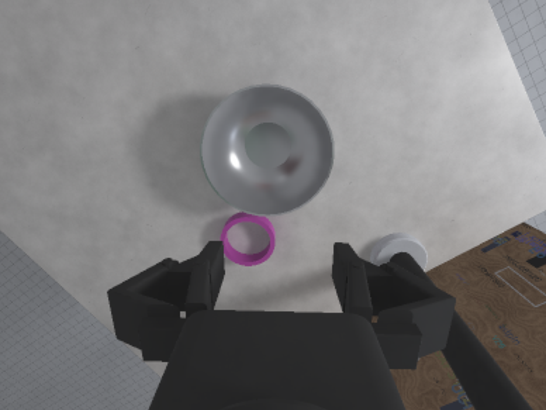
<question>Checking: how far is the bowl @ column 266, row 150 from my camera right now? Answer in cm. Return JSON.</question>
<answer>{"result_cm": 42.3}</answer>
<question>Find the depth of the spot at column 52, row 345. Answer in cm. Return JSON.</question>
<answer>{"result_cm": 179.0}</answer>
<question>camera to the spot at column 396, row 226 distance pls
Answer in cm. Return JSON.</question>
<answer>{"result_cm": 47.6}</answer>
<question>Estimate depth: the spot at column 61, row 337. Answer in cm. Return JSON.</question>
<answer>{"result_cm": 176.1}</answer>
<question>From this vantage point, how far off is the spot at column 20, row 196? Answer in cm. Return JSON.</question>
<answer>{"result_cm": 46.5}</answer>
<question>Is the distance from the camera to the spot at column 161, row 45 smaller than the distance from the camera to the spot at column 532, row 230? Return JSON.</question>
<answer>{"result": true}</answer>
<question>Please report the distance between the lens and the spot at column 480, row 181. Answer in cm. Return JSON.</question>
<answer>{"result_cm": 44.3}</answer>
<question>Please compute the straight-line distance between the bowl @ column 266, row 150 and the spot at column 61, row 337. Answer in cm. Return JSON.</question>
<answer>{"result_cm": 205.4}</answer>
